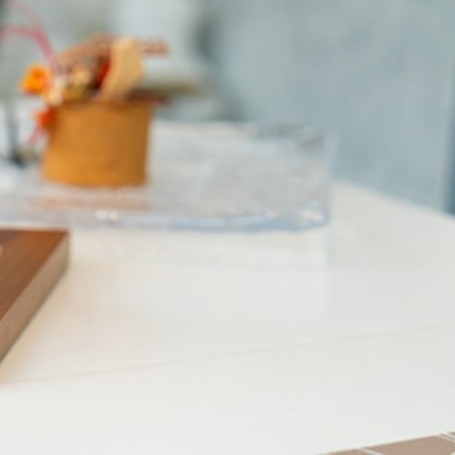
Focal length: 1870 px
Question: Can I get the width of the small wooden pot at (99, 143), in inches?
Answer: Width-wise, the small wooden pot at (99, 143) comes in at 2.2 in.

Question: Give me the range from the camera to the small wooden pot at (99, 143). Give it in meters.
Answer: The range from the camera to the small wooden pot at (99, 143) is 0.921 m.

